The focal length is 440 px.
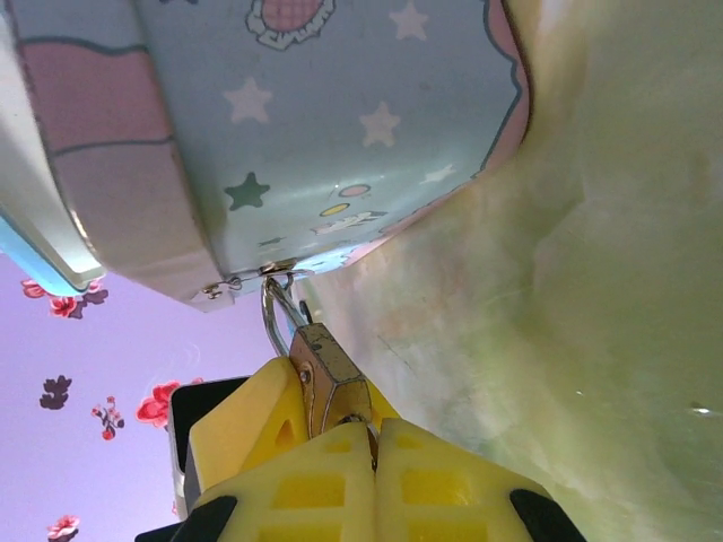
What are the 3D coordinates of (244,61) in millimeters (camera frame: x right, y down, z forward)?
(-17, -31, 63)

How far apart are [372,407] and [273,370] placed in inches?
1.10

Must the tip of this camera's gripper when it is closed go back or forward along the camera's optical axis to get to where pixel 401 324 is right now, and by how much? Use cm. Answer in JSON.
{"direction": "forward", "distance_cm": 9.0}

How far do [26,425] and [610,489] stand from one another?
0.89m

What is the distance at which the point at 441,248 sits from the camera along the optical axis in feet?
0.42

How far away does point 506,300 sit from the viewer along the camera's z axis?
0.10m

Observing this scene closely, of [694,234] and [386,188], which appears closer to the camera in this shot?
[694,234]

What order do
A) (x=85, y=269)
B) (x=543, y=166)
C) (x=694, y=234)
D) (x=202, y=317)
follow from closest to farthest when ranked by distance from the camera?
(x=694, y=234)
(x=543, y=166)
(x=85, y=269)
(x=202, y=317)

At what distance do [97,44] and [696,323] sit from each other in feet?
0.29

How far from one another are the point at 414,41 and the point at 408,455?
0.224ft

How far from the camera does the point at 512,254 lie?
0.319 ft

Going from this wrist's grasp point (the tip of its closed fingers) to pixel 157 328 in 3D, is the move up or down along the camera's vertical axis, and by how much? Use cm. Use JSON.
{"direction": "down", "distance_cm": 6.6}

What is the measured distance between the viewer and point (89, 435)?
716 mm

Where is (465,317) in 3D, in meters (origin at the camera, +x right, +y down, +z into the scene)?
(0.029, 0.013, 0.127)

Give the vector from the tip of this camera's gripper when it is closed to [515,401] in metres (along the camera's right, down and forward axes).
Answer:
(0.037, -0.003, 0.021)

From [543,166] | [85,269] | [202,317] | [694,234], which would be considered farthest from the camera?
[202,317]

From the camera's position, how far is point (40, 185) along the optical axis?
0.24 m

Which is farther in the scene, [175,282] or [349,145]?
[175,282]

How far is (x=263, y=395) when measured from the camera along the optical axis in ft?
0.36

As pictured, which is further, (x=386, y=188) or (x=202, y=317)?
(x=202, y=317)

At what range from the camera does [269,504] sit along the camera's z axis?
63mm

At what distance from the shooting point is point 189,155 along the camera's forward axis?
0.203 feet

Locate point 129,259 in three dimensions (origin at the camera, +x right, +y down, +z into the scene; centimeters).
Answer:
(-3.7, -0.2, 6.8)

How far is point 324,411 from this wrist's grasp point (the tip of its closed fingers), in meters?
0.01

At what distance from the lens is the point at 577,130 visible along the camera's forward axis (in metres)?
0.07

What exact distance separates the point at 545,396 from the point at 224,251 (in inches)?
3.06
